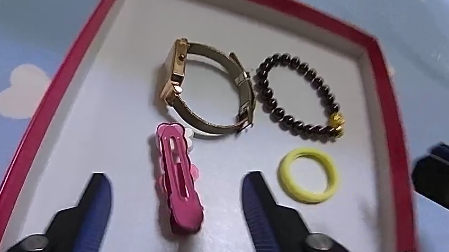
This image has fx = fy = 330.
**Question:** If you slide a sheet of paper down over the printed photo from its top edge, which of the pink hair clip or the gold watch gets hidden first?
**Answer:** the gold watch

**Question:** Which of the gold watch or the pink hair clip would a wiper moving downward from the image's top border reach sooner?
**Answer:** the gold watch

